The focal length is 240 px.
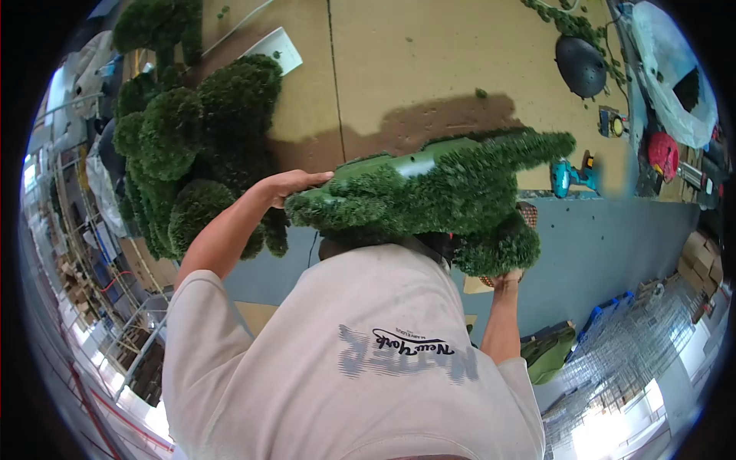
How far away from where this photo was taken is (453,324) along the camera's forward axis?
34.4cm

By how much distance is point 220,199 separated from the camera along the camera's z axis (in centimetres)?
40.4

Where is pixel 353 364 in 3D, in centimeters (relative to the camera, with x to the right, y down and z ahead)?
(-2.5, 13.0, 20.1)

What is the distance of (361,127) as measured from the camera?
0.556 metres

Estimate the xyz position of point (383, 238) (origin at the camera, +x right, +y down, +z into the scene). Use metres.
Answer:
(0.008, 0.013, 0.435)

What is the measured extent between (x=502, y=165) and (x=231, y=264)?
1.610 feet

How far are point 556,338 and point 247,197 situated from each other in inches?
107.18

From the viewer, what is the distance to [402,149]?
57.8cm

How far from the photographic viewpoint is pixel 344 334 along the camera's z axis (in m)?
0.234

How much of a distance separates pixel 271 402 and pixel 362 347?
11.2 centimetres

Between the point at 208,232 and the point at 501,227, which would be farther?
the point at 501,227

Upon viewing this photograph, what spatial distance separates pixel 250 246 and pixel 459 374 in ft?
1.459

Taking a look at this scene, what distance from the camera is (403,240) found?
1.681 feet

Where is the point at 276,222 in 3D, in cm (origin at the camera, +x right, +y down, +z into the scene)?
(-30.7, -2.6, 65.8)

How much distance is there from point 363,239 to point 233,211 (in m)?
0.242

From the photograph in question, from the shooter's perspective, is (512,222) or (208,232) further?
(512,222)

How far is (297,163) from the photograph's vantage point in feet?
1.971

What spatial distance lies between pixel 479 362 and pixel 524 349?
89.72 inches

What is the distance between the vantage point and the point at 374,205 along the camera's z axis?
38.6 cm

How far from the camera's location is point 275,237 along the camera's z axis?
66.8 cm
